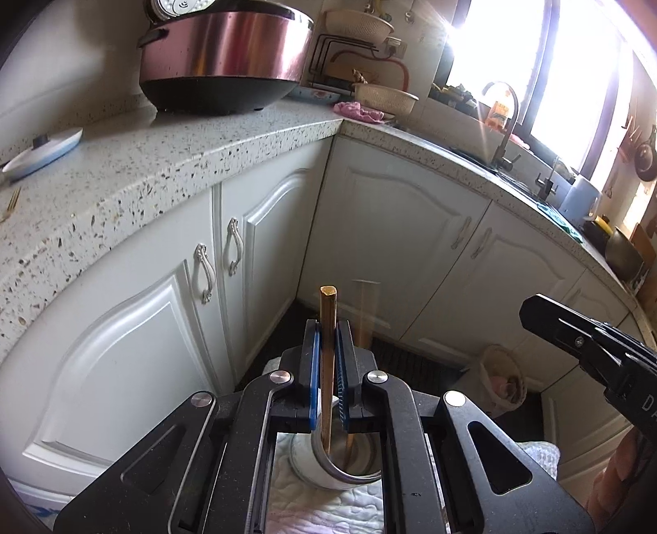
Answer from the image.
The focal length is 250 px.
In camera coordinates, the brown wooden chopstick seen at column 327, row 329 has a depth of 11.4 centimetres.
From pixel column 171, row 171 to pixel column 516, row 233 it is 77.1 centimetres.
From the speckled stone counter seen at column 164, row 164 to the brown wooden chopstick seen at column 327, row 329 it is 19.0 centimetres.
